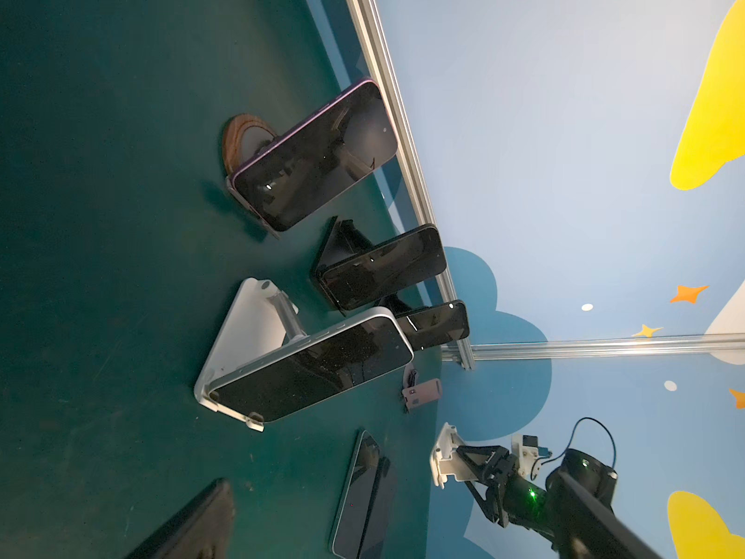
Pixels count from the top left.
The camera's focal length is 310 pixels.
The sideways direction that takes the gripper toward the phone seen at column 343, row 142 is left.
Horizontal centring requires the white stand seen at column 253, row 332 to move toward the right.
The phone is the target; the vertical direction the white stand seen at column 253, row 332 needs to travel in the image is up.
